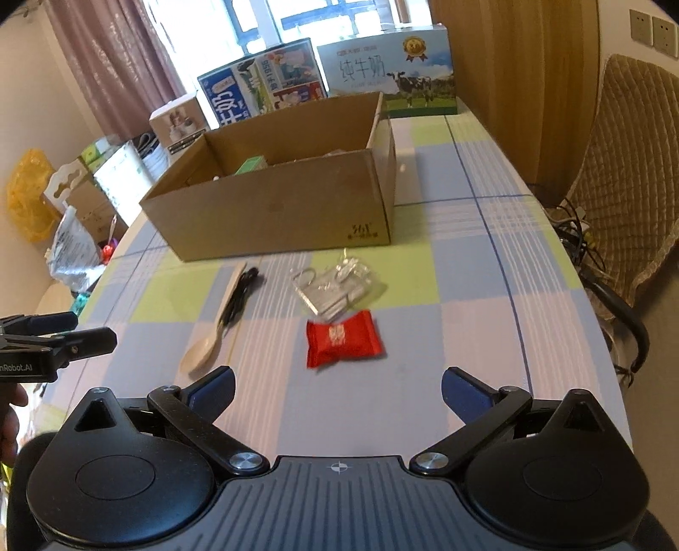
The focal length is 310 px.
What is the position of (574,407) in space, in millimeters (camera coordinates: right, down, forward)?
(65, 32, 66)

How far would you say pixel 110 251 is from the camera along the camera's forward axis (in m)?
1.04

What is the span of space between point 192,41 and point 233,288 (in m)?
2.58

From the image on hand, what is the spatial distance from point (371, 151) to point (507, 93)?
656 mm

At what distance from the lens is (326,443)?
0.25 metres

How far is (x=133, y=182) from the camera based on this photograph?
119.5 cm

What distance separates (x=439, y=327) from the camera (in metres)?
0.29

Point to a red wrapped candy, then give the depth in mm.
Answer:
(343, 338), 284 mm

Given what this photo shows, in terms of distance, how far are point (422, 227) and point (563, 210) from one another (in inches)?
26.98

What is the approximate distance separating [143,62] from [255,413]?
5.940ft

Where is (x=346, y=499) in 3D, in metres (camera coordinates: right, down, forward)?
(0.001, 0.036, 0.048)

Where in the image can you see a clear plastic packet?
[335,288]

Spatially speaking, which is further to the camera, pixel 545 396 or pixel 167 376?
pixel 167 376

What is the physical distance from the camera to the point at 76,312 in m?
0.70

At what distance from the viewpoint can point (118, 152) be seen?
1086 mm

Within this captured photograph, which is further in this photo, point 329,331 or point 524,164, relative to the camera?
point 524,164

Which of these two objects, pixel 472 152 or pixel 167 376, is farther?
pixel 472 152

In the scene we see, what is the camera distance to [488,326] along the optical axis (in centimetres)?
27.6

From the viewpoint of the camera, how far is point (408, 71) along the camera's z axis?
20.48 inches
